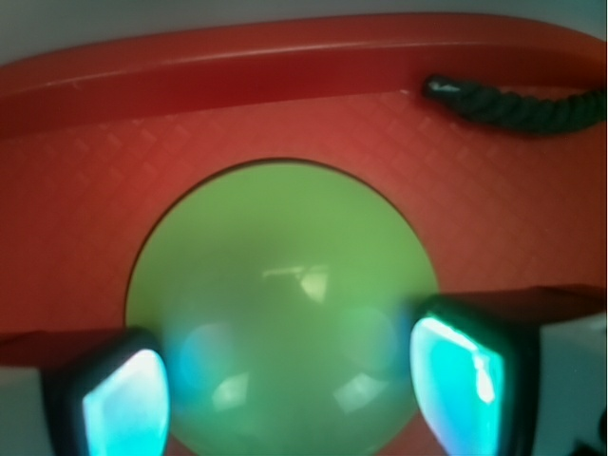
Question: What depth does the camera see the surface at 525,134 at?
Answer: 10.7 centimetres

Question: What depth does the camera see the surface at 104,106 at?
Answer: 9.4 centimetres

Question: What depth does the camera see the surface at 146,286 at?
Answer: 7.6 centimetres

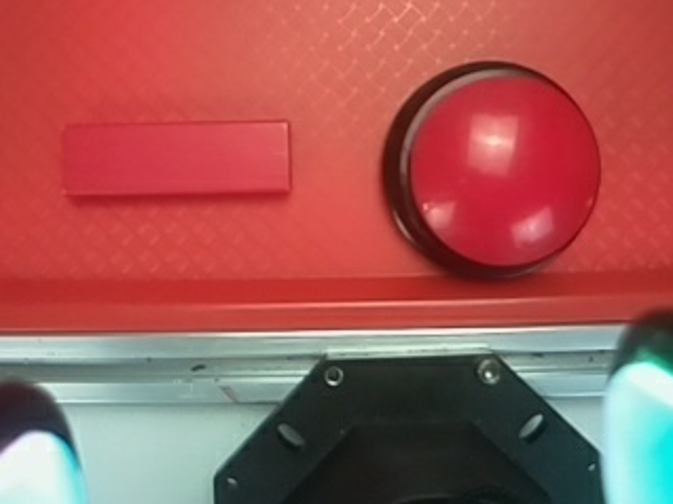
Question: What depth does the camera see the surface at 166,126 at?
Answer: 27.8 centimetres

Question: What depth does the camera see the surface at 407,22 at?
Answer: 28.2 centimetres

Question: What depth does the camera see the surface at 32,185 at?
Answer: 28.8 centimetres

